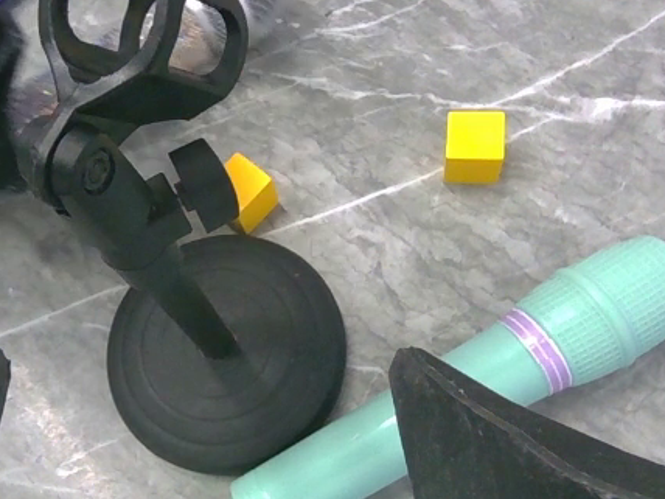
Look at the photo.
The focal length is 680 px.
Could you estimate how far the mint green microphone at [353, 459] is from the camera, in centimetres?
Roughly 27.1 centimetres.
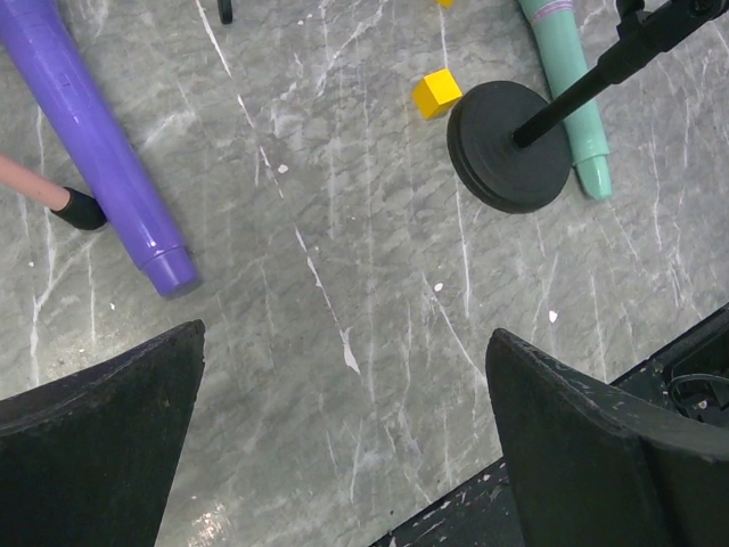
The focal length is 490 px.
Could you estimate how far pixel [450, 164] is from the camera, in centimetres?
Roughly 39.7 centimetres.
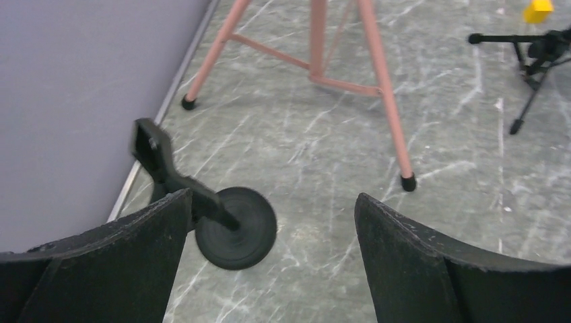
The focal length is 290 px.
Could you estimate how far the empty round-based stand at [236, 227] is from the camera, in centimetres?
Roughly 37.4 centimetres.
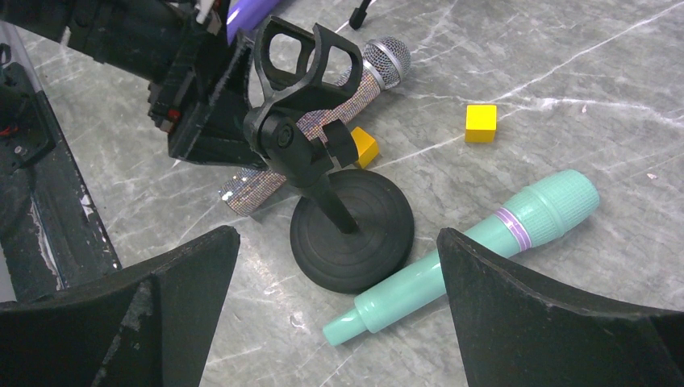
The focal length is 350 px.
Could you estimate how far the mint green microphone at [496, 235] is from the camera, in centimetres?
Roughly 26.3 centimetres.
